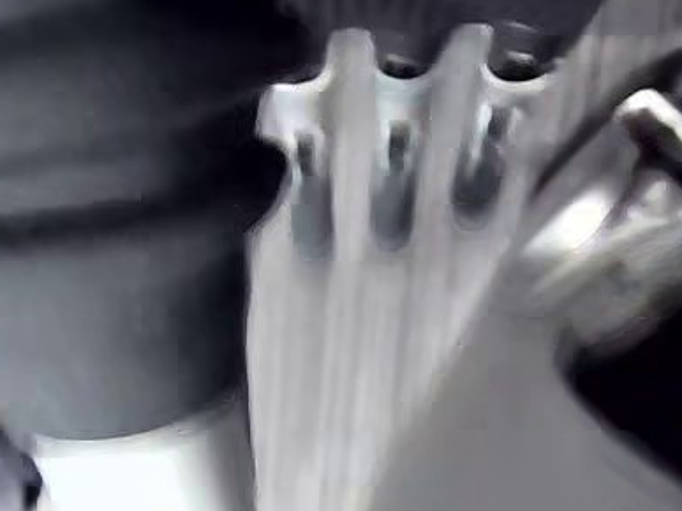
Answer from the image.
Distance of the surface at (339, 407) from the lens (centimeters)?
64.3
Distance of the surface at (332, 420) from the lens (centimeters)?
64.6
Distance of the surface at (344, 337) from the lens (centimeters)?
64.7
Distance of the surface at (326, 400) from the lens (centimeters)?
65.1
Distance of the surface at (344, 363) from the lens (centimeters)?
64.5
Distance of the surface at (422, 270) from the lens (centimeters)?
60.7
